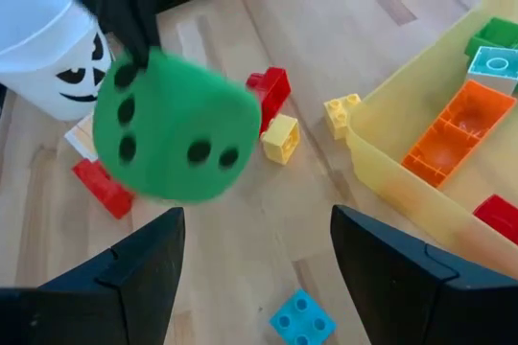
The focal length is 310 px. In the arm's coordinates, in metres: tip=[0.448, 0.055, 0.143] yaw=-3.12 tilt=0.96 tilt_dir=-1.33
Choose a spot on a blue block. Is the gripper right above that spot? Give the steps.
Blue block: pixel (301, 316)
Going straight down, the gripper lands at: (304, 294)
Offset right in the picture ≈ -0.003 m
Offset up in the picture ≈ -0.013 m
Picture right, in the arm's axes = (cos(yaw), sin(yaw)) = (cos(-3.12), sin(-3.12)) = (-1.000, -0.022)
Picture up, in the arm's axes = (-sin(yaw), cos(yaw)) = (0.022, -1.000)
Move = offset right * picture right + offset up * picture up = -0.003 * (-1.000, -0.022) + (-0.013) * (0.022, -1.000) = (0.003, 0.013) m
New position = tip + move = (0.448, 0.055) + (0.003, 0.013) = (0.451, 0.068) m
Length of the move = sqrt(0.003^2 + 0.013^2) = 0.013 m
Lined up (within 0.02 m)? 0.013 < 0.02, so yes
